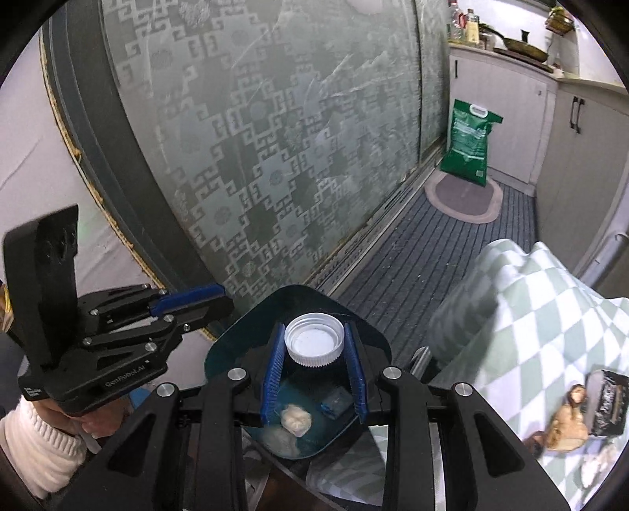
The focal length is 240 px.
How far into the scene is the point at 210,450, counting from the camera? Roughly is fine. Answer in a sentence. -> The camera sees the point at 210,450 at a depth of 4 centimetres.
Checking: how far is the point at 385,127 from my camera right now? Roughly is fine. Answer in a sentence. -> The point at 385,127 lies at roughly 57 centimetres from the camera.
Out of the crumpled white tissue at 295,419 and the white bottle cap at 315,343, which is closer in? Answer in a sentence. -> Of the white bottle cap at 315,343 and the crumpled white tissue at 295,419, the one nearer the lens is the white bottle cap.
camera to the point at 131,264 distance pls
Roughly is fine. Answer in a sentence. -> Relative to the camera, the point at 131,264 sits at a depth of 20 centimetres.
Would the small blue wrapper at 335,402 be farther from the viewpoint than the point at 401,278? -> nope
